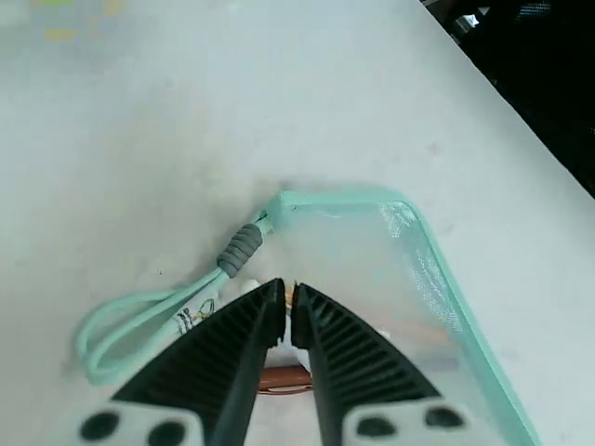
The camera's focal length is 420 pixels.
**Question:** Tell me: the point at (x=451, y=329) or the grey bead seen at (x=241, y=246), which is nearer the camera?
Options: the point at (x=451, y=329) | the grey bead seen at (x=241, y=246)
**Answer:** the grey bead seen at (x=241, y=246)

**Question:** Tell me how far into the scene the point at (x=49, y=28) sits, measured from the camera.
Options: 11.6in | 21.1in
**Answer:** 11.6in

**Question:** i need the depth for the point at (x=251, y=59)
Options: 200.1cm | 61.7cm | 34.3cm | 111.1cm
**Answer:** 34.3cm

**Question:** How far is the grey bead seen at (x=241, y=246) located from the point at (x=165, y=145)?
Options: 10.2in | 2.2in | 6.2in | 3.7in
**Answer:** 3.7in

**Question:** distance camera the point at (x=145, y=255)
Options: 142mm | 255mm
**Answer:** 255mm

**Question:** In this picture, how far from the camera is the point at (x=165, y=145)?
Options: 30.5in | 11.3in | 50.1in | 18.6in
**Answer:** 11.3in

